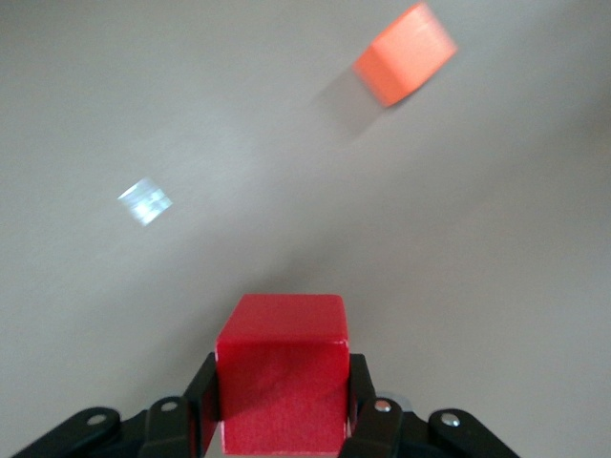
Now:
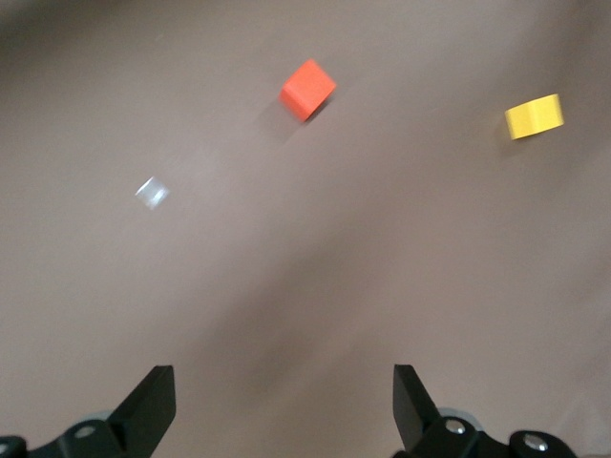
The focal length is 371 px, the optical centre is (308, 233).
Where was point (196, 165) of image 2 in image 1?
[218, 162]
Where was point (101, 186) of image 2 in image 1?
[60, 185]
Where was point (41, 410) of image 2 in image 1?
out of view
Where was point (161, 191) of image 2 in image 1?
[158, 200]
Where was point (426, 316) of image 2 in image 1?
[539, 410]
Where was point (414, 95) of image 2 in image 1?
[552, 80]
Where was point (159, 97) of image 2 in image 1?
[167, 47]
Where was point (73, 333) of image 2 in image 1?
out of view
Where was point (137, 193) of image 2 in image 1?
[121, 200]
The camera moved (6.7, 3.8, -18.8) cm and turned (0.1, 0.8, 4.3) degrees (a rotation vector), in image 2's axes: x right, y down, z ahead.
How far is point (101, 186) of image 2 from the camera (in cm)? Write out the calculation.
Match in image 1: (60, 185)
Lens distortion: small
Without the rotation = (60, 185) rotated by (-0.1, -0.8, -4.3) degrees = (50, 204)
Disparity in x = 50 - 101 = -51 px
Pixels from centre = 50 - 308 = -258 px
Depth = (focal length * move right - pixels from centre * move ahead) / disparity = (371 * 6.7 - (-258) * (-18.8)) / (-51) = (2485.7 - 4850.4) / (-51) = -2364.7 / (-51) = 46.4 cm
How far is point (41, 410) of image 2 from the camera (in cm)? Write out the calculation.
Match in image 1: out of view, so can't triangulate
Depth ≈ 45.8 cm
